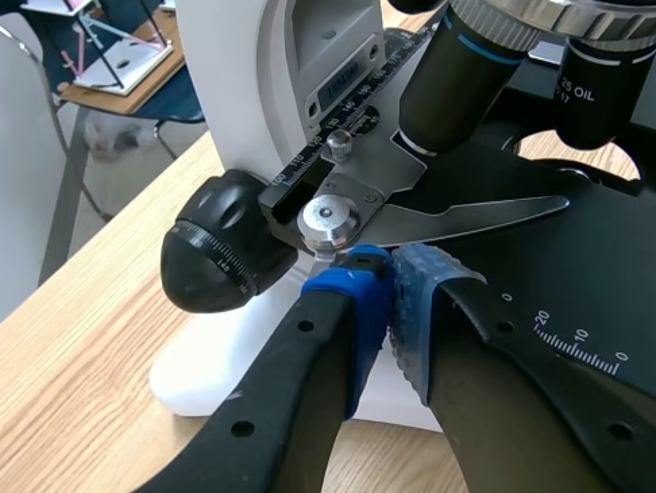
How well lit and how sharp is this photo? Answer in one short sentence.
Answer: The scene is brightly lit and mostly in clear focus.
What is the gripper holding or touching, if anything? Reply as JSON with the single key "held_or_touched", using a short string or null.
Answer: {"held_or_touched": "metal lever of the slide clip"}
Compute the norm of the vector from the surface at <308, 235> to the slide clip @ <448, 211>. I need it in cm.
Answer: about 4 cm
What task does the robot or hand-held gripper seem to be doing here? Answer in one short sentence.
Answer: It seems to be operating the slide clip on a microscope's stage.
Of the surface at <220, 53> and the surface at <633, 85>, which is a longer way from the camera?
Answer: the surface at <220, 53>
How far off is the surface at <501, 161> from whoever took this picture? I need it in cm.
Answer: about 16 cm
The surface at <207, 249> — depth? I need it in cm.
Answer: about 22 cm
